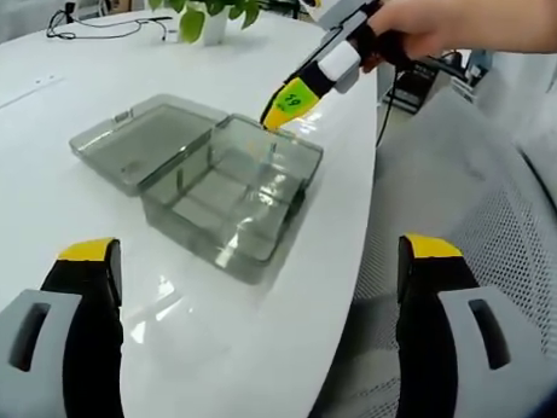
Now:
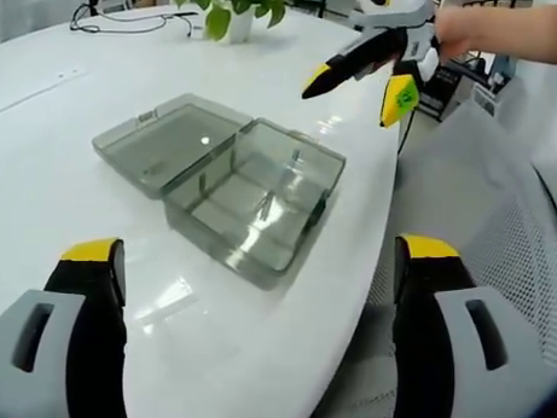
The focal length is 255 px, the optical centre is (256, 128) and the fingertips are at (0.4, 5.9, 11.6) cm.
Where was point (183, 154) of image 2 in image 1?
[159, 151]
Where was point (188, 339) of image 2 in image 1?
[177, 338]
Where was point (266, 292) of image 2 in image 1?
[251, 287]
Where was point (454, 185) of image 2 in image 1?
[435, 172]
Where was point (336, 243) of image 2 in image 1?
[318, 233]
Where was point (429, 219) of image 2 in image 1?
[412, 207]
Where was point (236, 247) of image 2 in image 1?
[223, 244]
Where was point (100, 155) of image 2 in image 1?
[78, 156]
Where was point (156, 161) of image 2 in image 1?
[133, 159]
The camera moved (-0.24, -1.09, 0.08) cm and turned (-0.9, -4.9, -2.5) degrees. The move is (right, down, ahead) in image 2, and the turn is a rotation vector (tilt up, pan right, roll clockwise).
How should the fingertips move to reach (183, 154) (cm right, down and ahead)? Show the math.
Match in image 1: (159, 151)
Lens distortion: small
With the camera's turn undone = (159, 151) rotated by (0.9, 4.9, 2.5) degrees = (183, 143)
Disparity in y = 143 - 154 = -11 px
Pixels from centre = 143 - 128 = 15 px
Depth = (focal length * move down - pixels from centre * move ahead) / disparity = (255 * (-1.09) - 15 * 0.08) / (-11) = (-277.95 - 1.2) / (-11) = -279.15 / (-11) = 25.4 cm
Right of the camera ≈ -7.6 cm
Down from the camera ≈ 2.6 cm
Offset = (right, down, depth) - fingertips = (-7.6, 2.6, 25.4) - (0.4, 5.9, 11.6) = (-8.0, -3.3, 13.8) cm
Between the fingers? no
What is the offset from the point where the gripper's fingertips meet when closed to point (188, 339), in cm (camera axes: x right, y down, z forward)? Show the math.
Match in image 1: (177, 338)
Lens distortion: too large to triangulate
Depth by eye ≈ 12.9 cm
Right of the camera ≈ -4.8 cm
Down from the camera ≈ 15.0 cm
Offset = (right, down, depth) - fingertips = (-4.8, 15.0, 12.9) - (0.4, 5.9, 11.6) = (-5.2, 9.1, 1.3) cm
Between the fingers? no
